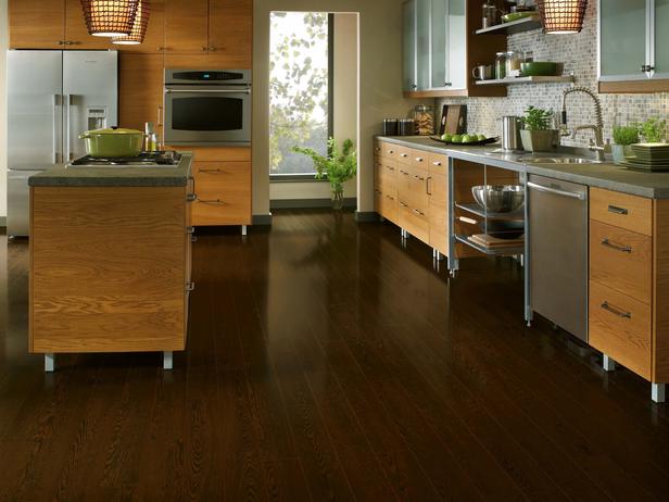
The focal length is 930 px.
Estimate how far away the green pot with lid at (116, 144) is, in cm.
481.6
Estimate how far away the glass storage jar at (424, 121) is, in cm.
907.0
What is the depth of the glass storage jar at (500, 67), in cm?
668.6
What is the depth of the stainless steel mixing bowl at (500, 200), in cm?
582.8
